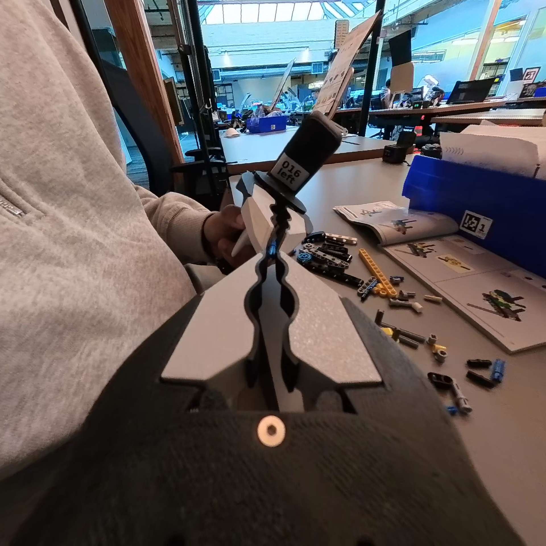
Input: Point (x=481, y=355): less than 4 inches from camera? Write 1 for yes and 0 for no.
Output: 0
Input: Which one is closer to the lens, the yellow beam located at (x=376, y=272) or point (x=95, y=382), in this image?
Output: Point (x=95, y=382)
Input: Does the grey table located at (x=502, y=443) or the blue bin located at (x=487, y=206) sit farther from the camera?
Output: The blue bin
Input: What distance separates point (x=402, y=415) from the camera? Round it. Don't use digits.
Output: Two inches
